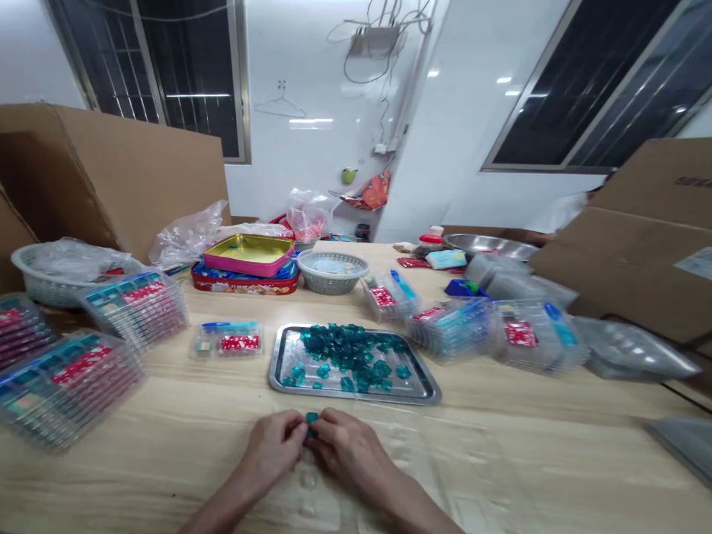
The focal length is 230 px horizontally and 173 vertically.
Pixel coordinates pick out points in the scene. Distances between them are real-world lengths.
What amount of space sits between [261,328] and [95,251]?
0.43m

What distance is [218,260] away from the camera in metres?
0.61

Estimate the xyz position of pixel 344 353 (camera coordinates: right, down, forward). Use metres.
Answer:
(-0.027, 0.247, 0.517)

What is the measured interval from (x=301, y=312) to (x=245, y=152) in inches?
72.50

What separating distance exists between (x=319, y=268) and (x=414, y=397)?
47.2 centimetres

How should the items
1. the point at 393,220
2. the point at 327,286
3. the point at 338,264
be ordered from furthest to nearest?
the point at 393,220
the point at 338,264
the point at 327,286

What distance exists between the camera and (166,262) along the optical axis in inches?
23.97

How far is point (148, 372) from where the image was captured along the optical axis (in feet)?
1.16

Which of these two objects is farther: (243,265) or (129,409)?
(243,265)

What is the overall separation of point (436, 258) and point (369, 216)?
1.33 m

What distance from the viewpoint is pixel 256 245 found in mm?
841

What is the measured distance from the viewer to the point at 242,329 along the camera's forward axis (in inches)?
18.79

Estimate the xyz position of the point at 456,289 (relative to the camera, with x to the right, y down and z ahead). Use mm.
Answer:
(299, 93, 869)

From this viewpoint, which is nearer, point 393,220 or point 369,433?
point 369,433

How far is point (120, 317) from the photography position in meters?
0.31

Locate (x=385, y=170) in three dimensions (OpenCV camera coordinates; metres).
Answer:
(0.186, -0.918, 1.805)

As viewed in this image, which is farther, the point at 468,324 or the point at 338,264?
the point at 338,264

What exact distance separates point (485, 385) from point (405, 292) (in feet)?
0.87

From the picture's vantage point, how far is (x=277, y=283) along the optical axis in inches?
26.66

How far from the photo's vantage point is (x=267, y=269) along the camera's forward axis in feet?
2.04

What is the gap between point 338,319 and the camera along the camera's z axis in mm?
666

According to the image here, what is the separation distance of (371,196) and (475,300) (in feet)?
4.88

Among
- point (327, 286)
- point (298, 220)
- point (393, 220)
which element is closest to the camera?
point (327, 286)
